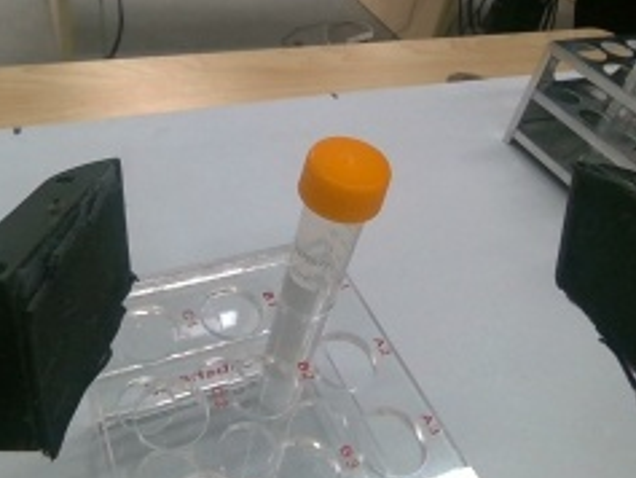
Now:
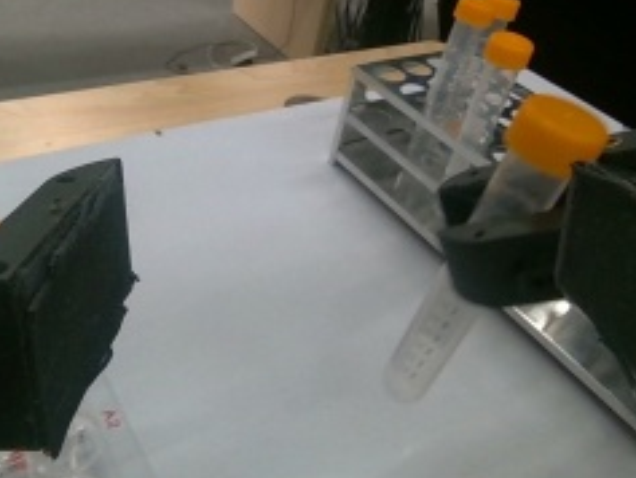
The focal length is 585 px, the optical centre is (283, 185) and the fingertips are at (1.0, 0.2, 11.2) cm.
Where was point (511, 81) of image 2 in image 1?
out of view
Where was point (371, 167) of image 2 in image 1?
[551, 148]
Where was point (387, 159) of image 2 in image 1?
[575, 140]
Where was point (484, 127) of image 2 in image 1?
out of view
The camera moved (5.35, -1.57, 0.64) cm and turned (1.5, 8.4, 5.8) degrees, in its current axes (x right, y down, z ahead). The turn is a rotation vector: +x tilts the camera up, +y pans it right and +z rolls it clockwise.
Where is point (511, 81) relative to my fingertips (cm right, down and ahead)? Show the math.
Same point in image 1: out of view, so can't triangulate
Depth ≈ 28.6 cm
Right of the camera = (x − centre x) × depth / focal length = (511 − 283) × 28.6 / 585 = 11.1 cm
Down from the camera = (y − centre y) × depth / focal length = (81 − 185) × 28.6 / 585 = -5.1 cm
From the fingertips = (right, down, depth) − fingertips = (11.1, -5.1, 28.6) − (1.0, 0.2, 11.2) = (10.1, -5.3, 17.4) cm
If I closed now, would that point be between the fingertips? no
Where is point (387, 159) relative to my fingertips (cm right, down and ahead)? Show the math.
Same point in image 1: (575, 140)
Lens distortion: small
Corrected for the turn = (575, 140) rotated by (-1.5, -8.4, -5.8) degrees = (469, 134)
Parallax in x = 469 − 387 = 82 px
Pixels from centre = 469 − 283 = 186 px
Depth = (focal length × move right − pixels from centre × move ahead) / parallax = (585 × 5.35 − 186 × 0.64) / 82 = (3129.75 − 119.04) / 82 = 3010.71 / 82 = 36.7 cm
Right of the camera = (x − centre x) × depth / focal length = (387 − 283) × 36.7 / 585 = 6.5 cm
Down from the camera = (y − centre y) × depth / focal length = (159 − 185) × 36.7 / 585 = -1.6 cm
From the fingertips = (right, down, depth) − fingertips = (6.5, -1.6, 36.7) − (1.0, 0.2, 11.2) = (5.5, -1.8, 25.5) cm
If I closed now, would that point be between the fingertips? no
